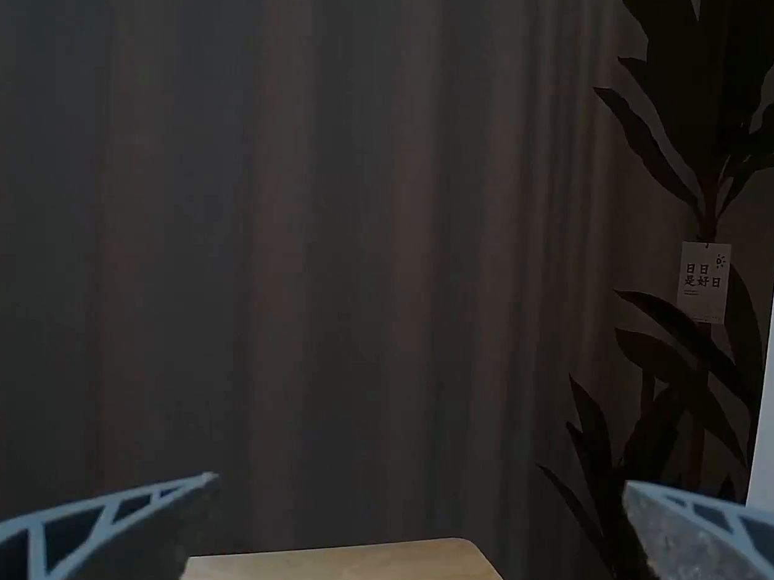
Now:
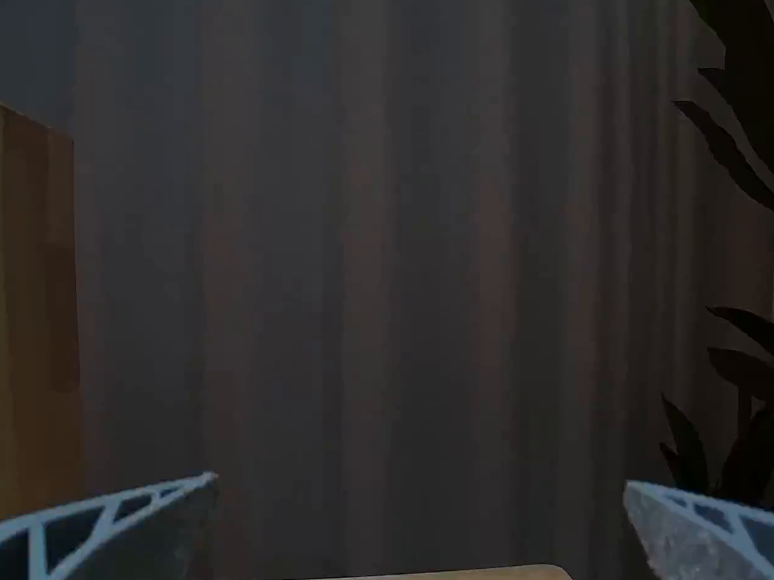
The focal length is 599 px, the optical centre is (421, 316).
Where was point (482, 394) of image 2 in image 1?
[395, 371]
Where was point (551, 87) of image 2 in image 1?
[475, 65]
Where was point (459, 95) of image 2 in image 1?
[383, 65]
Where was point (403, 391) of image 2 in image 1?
[315, 365]
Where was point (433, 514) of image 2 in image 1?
[343, 491]
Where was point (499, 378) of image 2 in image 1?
[413, 355]
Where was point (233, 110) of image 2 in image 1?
[144, 65]
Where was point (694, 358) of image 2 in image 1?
[602, 340]
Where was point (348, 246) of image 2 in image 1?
[261, 214]
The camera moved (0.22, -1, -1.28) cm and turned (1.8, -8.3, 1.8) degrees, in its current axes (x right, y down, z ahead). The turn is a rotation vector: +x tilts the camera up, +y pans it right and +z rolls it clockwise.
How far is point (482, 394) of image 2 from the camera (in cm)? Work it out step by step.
Match in image 1: (395, 371)
Lens distortion: small
With the camera's turn undone = (395, 371) rotated by (-1.8, 8.3, -1.8) degrees = (484, 390)
Shift in y = 390 − 394 = -4 px, too small to triangulate
Depth ≈ 107.7 cm
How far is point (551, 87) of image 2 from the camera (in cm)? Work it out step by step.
Match in image 1: (475, 65)
Lens distortion: small
With the camera's turn undone = (475, 65) rotated by (-1.8, 8.3, -1.8) degrees = (555, 78)
Shift in y = 78 − 87 = -9 px, too small to triangulate
Depth ≈ 106.6 cm
